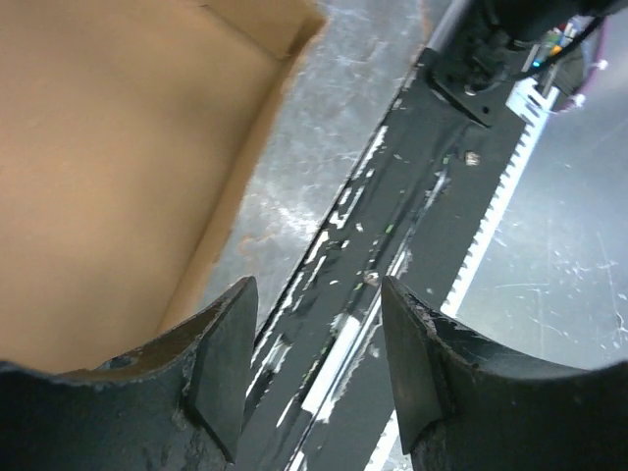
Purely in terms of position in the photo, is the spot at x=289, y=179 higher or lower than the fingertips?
The spot at x=289, y=179 is higher in the photo.

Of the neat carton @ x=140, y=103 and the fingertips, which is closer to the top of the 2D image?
The neat carton @ x=140, y=103 is closer to the top edge than the fingertips.

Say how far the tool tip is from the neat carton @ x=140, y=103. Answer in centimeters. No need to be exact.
The gap between the jaw tips and the neat carton is about 16 cm.

